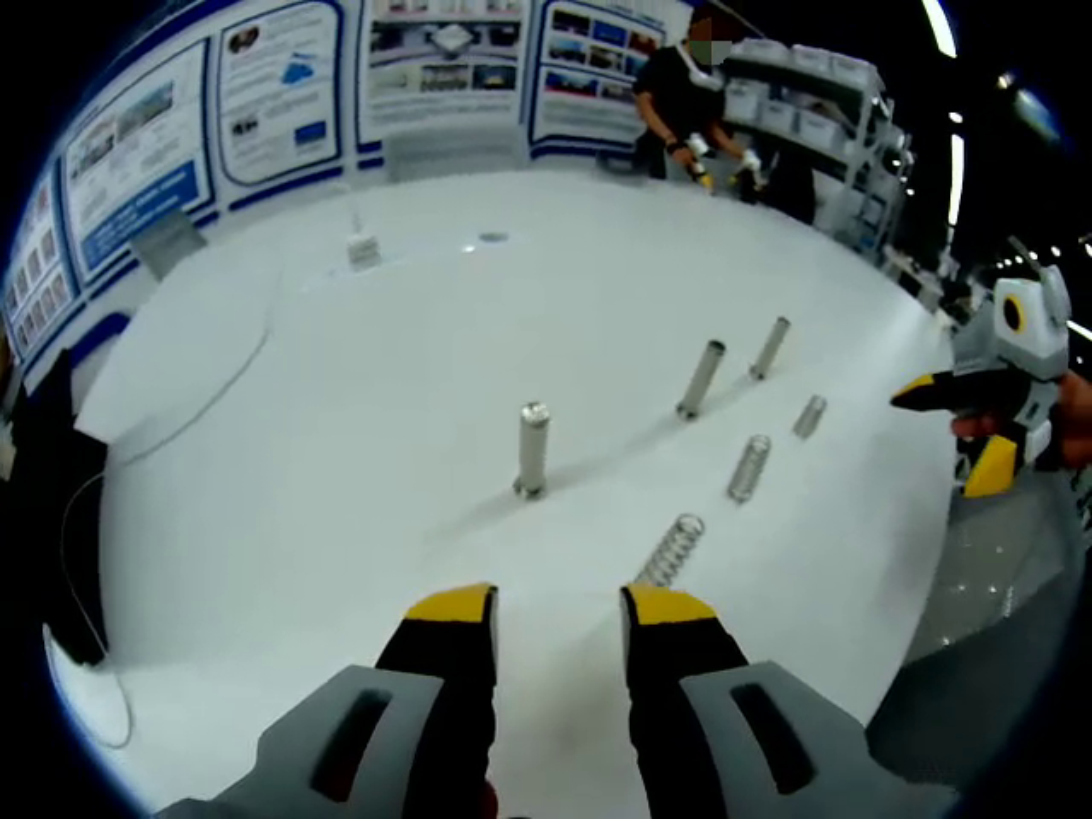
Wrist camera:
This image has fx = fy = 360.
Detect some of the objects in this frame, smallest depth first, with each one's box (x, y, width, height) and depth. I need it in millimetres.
metal spring: [635, 514, 70, 73]; 162 mm
silver metal cylinder: [514, 403, 37, 97]; 174 mm
silver metal cylinder: [727, 435, 44, 68]; 192 mm
silver metal cylinder: [676, 340, 49, 80]; 196 mm
silver metal cylinder: [793, 396, 35, 43]; 236 mm
silver metal cylinder: [749, 317, 41, 63]; 238 mm

